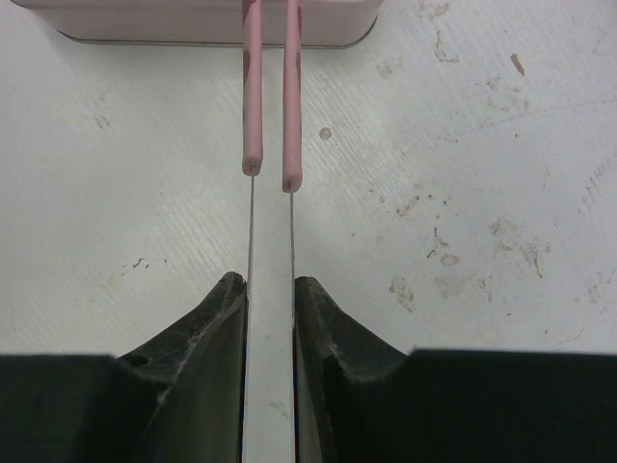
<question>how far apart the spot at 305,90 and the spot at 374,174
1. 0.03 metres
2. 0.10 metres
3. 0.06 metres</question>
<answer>3</answer>
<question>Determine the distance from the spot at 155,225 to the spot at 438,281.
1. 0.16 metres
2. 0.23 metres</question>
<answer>1</answer>
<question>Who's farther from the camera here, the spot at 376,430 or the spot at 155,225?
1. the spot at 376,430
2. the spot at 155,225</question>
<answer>2</answer>
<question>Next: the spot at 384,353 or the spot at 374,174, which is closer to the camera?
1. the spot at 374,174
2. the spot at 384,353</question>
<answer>2</answer>
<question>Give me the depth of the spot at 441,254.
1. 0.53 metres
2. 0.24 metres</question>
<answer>2</answer>
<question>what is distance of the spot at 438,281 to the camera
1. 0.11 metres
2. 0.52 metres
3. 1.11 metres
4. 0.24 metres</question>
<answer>4</answer>
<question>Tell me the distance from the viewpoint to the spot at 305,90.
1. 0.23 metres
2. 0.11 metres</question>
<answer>1</answer>
